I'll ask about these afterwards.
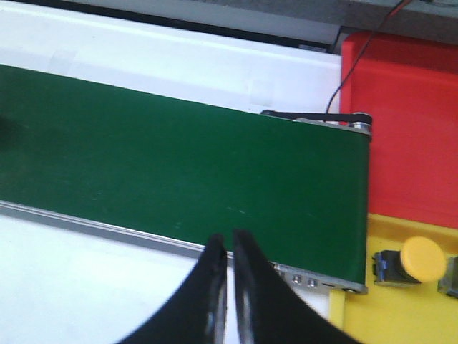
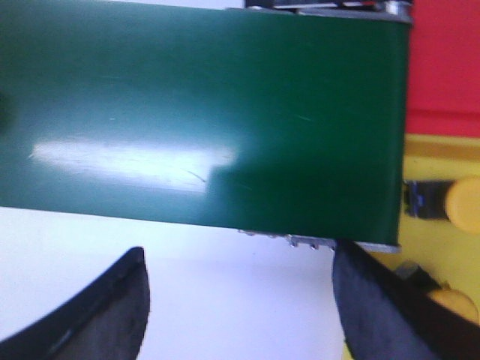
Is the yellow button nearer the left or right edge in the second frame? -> right
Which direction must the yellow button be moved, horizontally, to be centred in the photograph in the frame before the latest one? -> left
